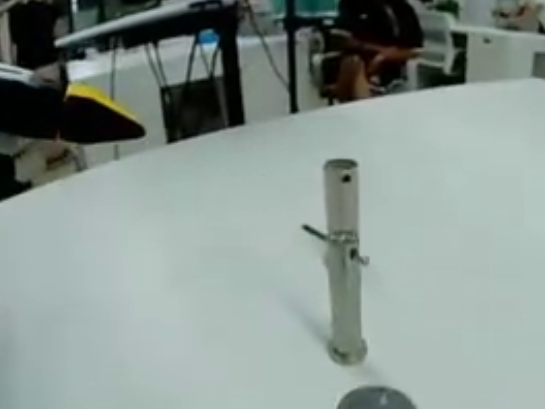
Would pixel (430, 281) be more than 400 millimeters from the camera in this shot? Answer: no
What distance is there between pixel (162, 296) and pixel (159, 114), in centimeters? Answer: 181.0
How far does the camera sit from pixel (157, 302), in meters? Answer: 0.247
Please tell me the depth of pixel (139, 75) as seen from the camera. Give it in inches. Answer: 73.1
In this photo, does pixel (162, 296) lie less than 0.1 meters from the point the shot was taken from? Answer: no
